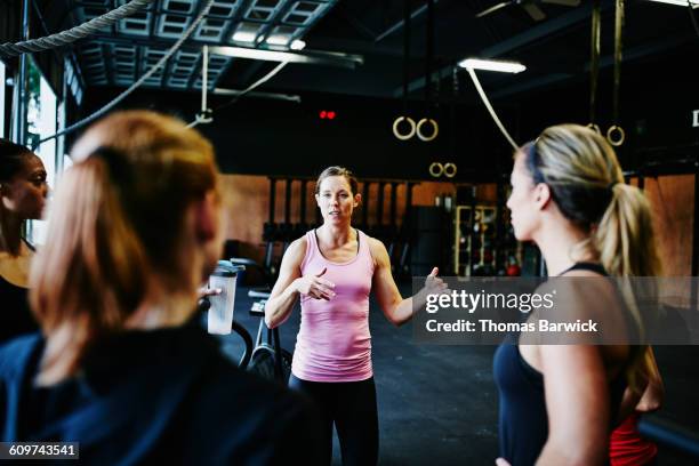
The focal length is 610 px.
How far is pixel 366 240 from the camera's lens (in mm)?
2535

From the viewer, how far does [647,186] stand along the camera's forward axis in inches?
373

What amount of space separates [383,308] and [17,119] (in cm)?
231

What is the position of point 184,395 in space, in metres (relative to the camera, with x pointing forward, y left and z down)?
(0.67, 0.18, 0.18)

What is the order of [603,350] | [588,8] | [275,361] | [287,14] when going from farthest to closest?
[588,8], [287,14], [275,361], [603,350]

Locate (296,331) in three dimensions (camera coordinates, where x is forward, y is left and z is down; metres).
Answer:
(6.92, 0.60, 1.11)

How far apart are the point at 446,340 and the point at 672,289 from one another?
15.2 ft

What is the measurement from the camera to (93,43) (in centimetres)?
677

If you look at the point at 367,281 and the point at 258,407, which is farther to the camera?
the point at 367,281

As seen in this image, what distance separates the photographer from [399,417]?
161 inches

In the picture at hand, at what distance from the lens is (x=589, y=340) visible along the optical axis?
44.3 inches

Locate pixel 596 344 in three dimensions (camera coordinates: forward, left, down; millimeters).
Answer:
(1130, -454, 205)

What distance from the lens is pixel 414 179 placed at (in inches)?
496

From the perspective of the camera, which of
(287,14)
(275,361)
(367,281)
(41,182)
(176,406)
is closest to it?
(176,406)

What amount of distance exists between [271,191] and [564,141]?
10.3 metres

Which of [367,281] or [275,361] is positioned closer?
[367,281]

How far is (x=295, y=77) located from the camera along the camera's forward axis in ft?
35.3

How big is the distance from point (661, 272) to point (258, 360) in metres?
2.65

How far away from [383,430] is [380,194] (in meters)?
8.37

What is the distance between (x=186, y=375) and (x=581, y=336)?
2.46 feet

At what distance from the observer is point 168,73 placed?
8.47 meters

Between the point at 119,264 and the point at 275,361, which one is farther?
the point at 275,361

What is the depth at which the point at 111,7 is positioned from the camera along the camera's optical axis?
460 cm
